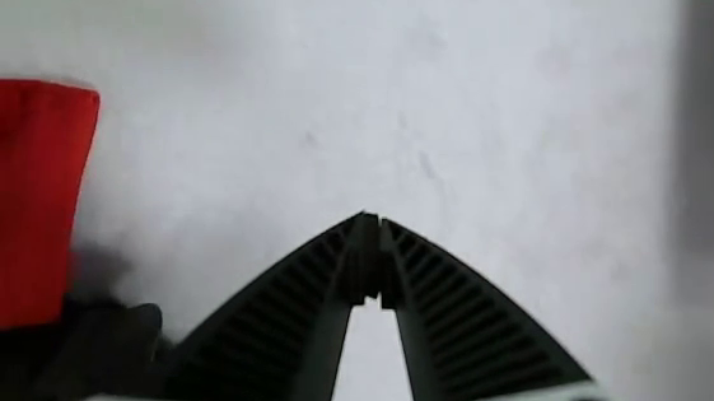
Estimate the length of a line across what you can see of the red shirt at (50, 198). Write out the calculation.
True span ≈ 7.4 cm
Edges: (50, 82), (50, 321)
Span in pixels = 321 − 82 = 239 px
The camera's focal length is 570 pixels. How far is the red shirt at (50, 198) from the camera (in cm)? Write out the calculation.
Depth = focal length × true span / span in pixels = 570 × 7.4 / 239 = 17.6 cm
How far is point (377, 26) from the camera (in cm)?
16.8
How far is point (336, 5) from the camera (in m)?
0.17
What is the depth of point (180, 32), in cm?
17.1
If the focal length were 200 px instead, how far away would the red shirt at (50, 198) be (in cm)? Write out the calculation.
Depth = focal length × true span / span in pixels = 200 × 7.4 / 239 = 6.2 cm
